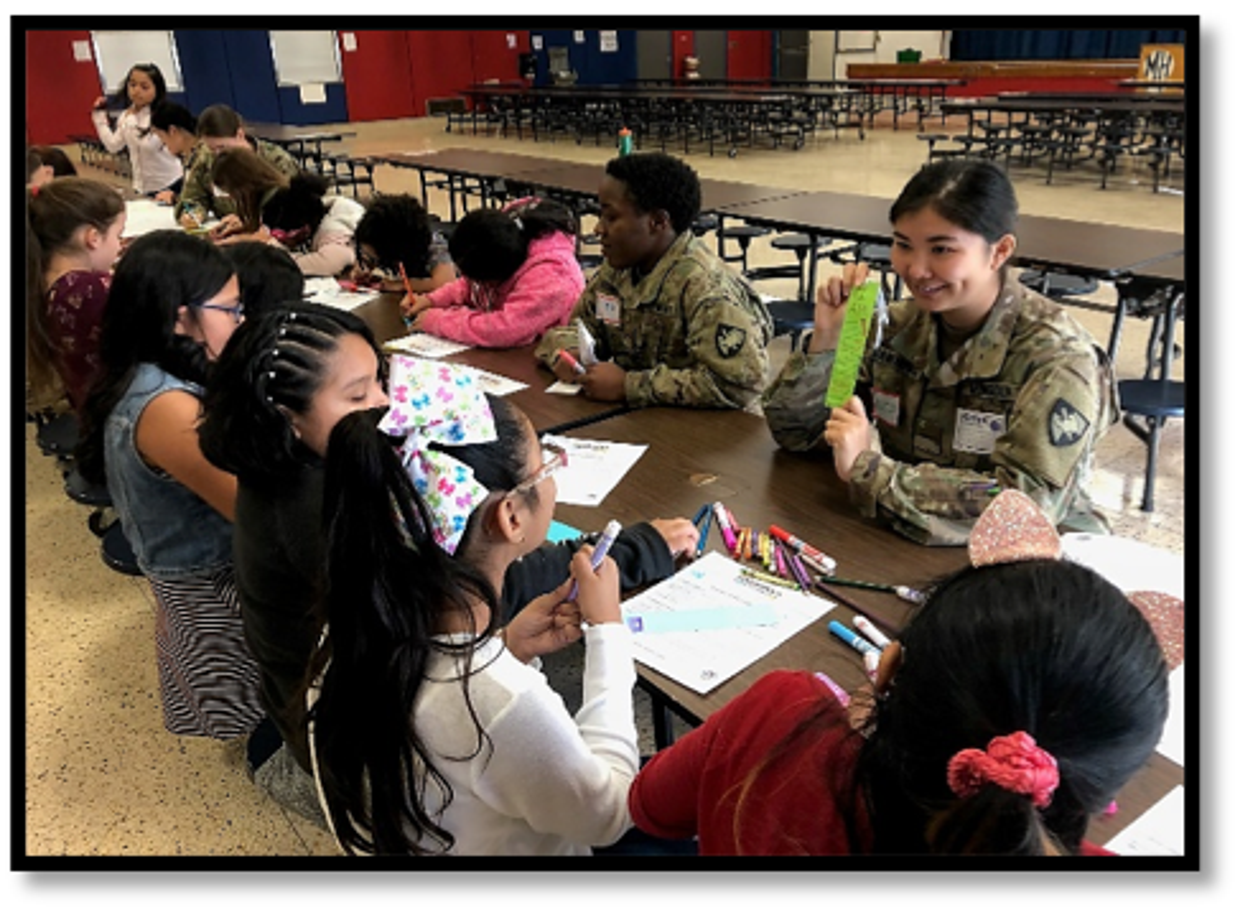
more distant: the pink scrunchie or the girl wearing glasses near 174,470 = The girl wearing glasses
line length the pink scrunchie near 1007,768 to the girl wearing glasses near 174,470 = 1.4m
